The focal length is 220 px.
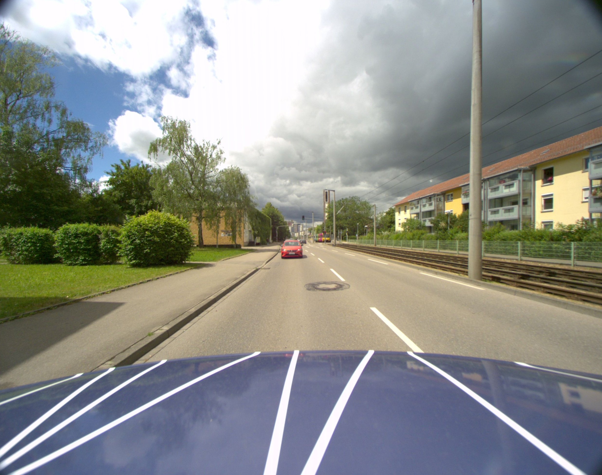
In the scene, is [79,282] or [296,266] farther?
[296,266]

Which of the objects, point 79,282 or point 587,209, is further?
point 587,209

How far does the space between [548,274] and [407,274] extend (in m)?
5.47

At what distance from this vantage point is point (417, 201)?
140 ft

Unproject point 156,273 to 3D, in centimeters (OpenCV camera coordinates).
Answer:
(-594, 150, 891)

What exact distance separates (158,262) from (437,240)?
25.9 m

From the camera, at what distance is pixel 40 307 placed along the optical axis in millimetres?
4643

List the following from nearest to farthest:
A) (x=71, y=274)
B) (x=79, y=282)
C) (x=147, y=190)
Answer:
(x=79, y=282)
(x=71, y=274)
(x=147, y=190)

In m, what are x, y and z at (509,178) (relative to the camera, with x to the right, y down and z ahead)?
(23.88, -6.70, 25.98)

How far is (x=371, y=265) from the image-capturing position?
1232 cm

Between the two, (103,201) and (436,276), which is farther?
(103,201)

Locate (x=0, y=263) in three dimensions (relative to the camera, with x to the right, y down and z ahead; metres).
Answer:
(-16.94, 1.48, 12.09)

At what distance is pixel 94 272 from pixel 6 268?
4.64 meters

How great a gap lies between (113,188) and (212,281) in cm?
2804

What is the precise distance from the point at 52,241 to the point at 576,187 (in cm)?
3862

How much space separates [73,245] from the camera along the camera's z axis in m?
10.6

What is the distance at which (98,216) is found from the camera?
21.5m

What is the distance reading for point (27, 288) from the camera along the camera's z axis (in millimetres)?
6324

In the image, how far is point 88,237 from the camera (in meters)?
10.9

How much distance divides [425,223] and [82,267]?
3993 centimetres

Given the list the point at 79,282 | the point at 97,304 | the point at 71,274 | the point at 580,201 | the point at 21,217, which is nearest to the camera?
the point at 97,304

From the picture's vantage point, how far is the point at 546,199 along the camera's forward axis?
77.5 feet

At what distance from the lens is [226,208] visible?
23554 mm
